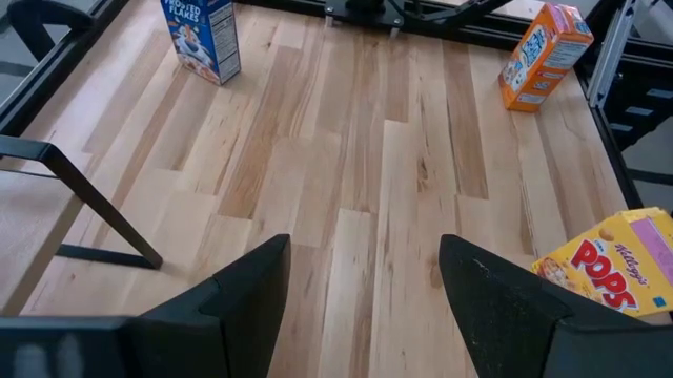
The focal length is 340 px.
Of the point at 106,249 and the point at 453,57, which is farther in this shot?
the point at 453,57

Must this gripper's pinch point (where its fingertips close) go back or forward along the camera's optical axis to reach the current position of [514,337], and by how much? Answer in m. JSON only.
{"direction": "back", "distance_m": 0.041}

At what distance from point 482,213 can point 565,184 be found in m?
0.134

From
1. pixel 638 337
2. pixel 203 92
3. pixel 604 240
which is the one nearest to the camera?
pixel 638 337

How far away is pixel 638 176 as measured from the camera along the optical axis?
1540mm

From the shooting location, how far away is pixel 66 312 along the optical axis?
0.293m

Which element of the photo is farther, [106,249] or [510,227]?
[510,227]

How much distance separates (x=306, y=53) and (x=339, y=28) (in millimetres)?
85

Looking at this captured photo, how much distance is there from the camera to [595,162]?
460mm

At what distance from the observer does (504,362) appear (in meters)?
0.073

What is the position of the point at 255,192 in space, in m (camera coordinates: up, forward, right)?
(-0.001, 0.375, -0.092)

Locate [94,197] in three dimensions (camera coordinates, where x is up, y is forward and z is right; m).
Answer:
(-0.004, 0.208, -0.150)

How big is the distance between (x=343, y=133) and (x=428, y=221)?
0.151 meters

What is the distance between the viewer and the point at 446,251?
0.332 ft

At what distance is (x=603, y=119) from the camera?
508 millimetres

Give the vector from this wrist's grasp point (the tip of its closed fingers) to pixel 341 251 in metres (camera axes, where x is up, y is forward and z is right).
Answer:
(-0.042, 0.242, -0.007)

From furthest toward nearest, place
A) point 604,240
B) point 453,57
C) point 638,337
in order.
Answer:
point 453,57 > point 604,240 > point 638,337

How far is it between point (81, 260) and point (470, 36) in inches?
24.07

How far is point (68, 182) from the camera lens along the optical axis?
18.5cm

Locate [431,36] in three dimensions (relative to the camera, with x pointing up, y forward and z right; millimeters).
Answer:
(259, 564, 155)

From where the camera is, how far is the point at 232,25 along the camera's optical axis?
0.407 metres

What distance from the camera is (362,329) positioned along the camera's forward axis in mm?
314

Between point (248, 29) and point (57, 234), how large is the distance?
43.2 cm

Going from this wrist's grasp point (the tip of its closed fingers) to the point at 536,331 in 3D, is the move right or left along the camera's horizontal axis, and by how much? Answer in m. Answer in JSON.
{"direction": "right", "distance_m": 0.027}

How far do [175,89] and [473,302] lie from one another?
461mm

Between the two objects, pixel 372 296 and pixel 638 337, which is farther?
pixel 372 296

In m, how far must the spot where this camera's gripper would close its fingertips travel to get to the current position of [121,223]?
0.211
